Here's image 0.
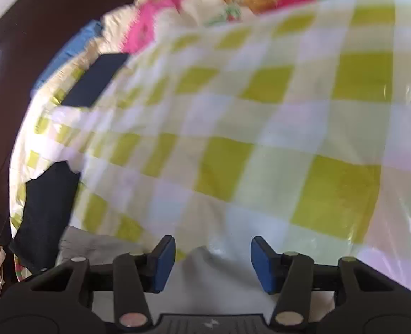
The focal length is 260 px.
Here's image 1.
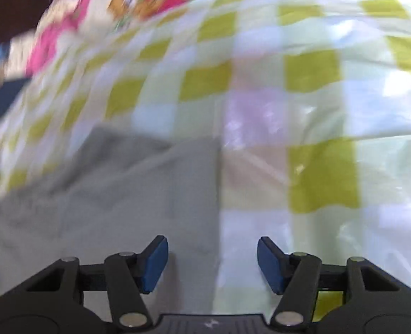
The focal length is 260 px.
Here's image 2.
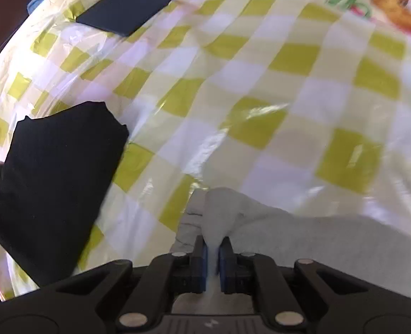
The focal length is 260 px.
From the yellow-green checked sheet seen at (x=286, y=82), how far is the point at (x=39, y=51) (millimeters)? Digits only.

520

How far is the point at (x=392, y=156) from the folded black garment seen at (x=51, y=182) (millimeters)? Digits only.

383

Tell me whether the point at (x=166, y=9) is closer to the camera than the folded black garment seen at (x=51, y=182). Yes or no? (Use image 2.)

No

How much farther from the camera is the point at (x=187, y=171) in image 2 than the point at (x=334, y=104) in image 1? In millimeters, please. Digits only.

90

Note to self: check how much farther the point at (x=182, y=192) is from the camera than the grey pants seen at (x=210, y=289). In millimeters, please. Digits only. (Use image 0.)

73

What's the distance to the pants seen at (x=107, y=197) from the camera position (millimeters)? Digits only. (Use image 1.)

198

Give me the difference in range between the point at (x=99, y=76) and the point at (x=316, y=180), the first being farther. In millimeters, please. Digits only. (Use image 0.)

569

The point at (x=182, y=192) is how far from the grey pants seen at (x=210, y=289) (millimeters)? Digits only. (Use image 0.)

97

